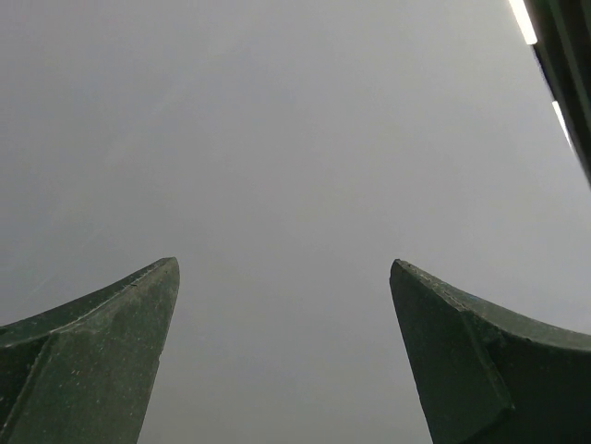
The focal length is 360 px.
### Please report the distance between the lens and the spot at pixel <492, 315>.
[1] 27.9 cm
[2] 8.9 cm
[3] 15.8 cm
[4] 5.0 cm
2

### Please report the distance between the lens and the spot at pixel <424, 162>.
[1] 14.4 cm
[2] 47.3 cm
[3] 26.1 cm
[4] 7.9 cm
2

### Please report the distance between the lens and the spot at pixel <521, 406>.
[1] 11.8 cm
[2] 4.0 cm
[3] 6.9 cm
3

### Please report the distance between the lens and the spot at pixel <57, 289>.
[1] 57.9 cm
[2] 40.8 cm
2

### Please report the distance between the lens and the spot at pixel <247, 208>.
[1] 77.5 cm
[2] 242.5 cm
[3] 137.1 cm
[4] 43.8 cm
4

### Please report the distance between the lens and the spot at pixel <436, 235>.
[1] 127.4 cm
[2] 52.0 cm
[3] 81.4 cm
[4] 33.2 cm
2

